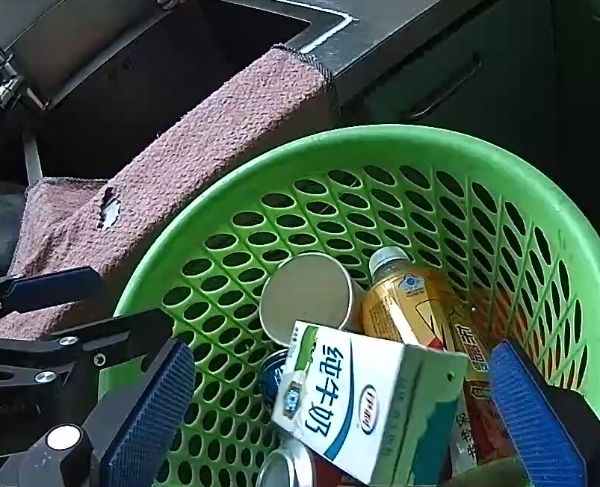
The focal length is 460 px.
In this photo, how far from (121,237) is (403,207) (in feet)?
0.717

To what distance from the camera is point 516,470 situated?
191 mm

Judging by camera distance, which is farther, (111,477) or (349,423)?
(349,423)

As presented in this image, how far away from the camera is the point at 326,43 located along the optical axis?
1.324 feet

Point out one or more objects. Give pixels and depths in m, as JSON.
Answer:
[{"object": "green perforated basket", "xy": [378, 143], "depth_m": 0.267}, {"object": "yellow tea bottle", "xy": [408, 299], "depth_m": 0.266}, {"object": "white paper cup", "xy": [307, 299], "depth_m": 0.317}]

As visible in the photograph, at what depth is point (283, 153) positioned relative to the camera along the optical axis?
0.933 feet

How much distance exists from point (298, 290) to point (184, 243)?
0.284 feet

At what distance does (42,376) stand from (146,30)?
2.146 feet

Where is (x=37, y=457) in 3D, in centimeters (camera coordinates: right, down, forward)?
(-5.0, 4.0, 6.9)

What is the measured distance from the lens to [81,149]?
0.679m

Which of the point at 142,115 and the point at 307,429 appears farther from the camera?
the point at 142,115

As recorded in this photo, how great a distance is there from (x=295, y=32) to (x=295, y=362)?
373 mm

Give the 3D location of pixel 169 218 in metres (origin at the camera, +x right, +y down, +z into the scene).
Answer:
(-0.102, -0.019, 0.348)

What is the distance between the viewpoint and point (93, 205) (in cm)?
38.8

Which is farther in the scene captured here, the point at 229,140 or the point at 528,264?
the point at 229,140

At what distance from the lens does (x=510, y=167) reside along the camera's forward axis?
0.718ft

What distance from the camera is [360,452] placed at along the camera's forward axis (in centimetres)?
18.5

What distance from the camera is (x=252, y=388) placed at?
352 millimetres
